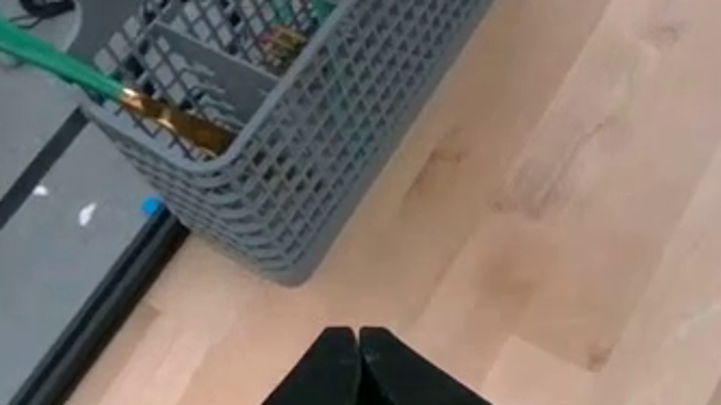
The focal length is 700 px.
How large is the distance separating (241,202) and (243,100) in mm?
67

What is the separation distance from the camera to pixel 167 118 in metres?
0.344

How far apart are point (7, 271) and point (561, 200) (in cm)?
149.0

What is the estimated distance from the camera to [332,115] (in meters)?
0.365

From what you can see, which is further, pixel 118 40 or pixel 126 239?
pixel 126 239

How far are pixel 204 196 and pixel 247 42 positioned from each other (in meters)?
0.119

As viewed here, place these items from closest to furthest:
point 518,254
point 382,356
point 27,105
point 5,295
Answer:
1. point 382,356
2. point 518,254
3. point 5,295
4. point 27,105

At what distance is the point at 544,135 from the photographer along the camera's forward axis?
0.431 m

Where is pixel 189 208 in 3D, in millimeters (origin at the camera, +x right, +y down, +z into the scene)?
(-94, 4, 378)

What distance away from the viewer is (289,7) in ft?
1.385

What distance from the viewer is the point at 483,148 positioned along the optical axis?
43.6 centimetres

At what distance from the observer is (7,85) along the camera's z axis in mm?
1893

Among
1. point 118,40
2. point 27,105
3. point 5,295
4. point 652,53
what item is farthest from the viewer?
point 27,105

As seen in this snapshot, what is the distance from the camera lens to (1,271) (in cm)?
156.2

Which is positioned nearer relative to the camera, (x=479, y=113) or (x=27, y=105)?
(x=479, y=113)

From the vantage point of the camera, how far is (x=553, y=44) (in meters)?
0.466

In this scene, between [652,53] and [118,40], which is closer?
[118,40]

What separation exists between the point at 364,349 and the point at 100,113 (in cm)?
25.8

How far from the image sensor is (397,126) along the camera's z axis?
43.8 centimetres

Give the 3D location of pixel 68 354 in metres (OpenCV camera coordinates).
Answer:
(-0.179, 0.092, 0.410)

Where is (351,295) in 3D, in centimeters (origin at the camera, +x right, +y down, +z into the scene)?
(-0.6, 5.4, 40.5)

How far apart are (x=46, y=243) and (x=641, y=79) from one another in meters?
1.460

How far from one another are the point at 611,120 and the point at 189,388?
0.958 feet
